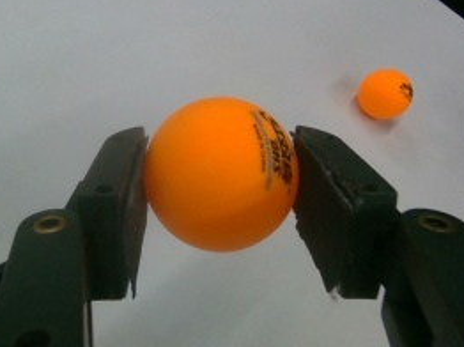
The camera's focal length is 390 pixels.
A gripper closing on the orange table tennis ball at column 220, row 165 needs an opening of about 0.03 m.
